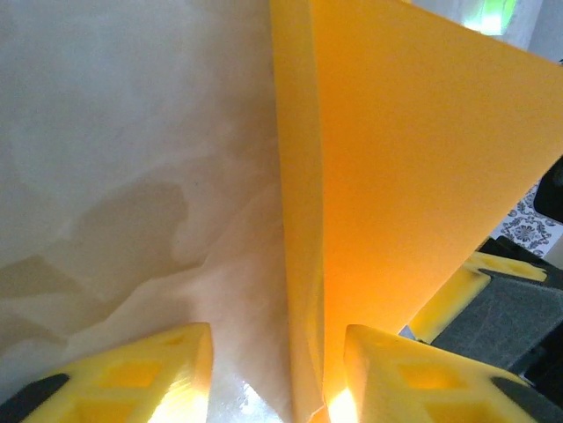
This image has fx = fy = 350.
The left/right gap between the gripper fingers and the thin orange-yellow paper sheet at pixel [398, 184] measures 3.2 centimeters to the right.
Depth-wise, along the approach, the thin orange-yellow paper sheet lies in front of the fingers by 1.7 centimeters.
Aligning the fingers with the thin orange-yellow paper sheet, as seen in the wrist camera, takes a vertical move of 3.9 centimeters up.
